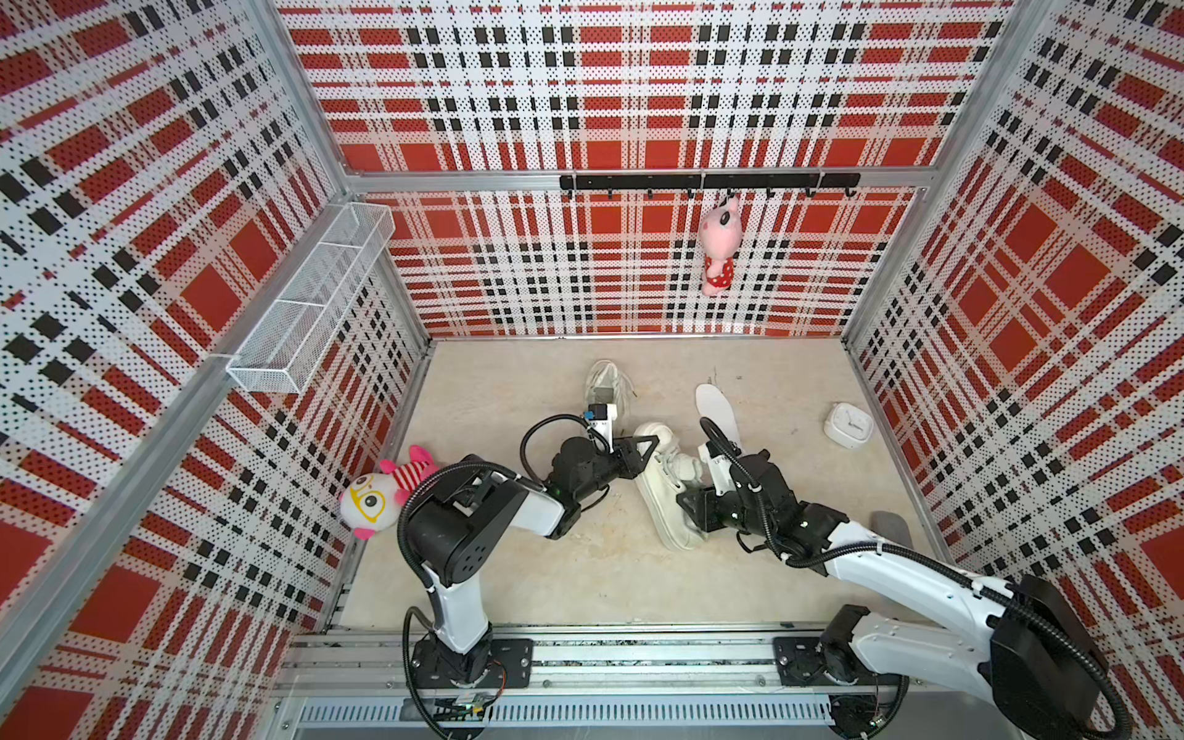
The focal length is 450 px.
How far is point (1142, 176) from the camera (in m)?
0.575
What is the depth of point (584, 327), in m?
1.283
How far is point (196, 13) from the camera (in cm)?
61.7
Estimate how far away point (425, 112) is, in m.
0.828
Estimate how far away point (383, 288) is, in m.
1.091
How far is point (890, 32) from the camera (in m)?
0.743
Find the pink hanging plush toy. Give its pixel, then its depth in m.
(719, 231), 0.914 m
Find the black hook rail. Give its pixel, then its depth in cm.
(687, 180), 90.2 cm
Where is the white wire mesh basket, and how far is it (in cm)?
(280, 351), 69.9 cm
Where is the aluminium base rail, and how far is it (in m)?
(578, 687), 0.741 m
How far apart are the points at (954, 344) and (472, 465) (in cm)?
93.2
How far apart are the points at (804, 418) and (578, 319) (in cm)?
64.2
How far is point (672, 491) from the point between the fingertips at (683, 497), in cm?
2.5
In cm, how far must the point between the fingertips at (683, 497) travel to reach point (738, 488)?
19.7
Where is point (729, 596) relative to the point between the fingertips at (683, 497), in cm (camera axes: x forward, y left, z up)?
0.0, -8.3, -18.1
